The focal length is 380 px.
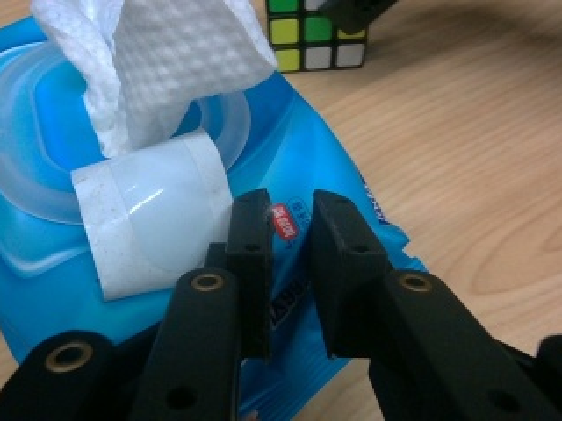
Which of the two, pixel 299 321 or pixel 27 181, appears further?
pixel 27 181

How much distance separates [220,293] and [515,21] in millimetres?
283

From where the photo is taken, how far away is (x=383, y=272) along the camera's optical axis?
7.7 centimetres

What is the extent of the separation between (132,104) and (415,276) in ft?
0.288

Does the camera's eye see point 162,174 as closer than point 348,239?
No

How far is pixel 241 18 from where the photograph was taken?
8.6 centimetres

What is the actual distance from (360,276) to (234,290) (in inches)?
1.01

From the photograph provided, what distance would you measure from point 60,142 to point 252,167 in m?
0.071

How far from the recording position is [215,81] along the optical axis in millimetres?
96

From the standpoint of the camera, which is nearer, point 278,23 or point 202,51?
point 202,51

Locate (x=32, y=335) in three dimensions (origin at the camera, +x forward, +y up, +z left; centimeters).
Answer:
(9.6, -3.3, 6.6)

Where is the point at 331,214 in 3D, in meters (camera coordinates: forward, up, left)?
(0.093, -0.001, -0.012)

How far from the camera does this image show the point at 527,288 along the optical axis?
0.526ft

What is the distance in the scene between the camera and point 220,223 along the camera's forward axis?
0.106 metres

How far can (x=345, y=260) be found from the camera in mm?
76

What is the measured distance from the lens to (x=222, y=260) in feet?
0.281

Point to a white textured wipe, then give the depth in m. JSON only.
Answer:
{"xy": [164, 62], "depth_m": 0.094}

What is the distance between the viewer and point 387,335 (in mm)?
70
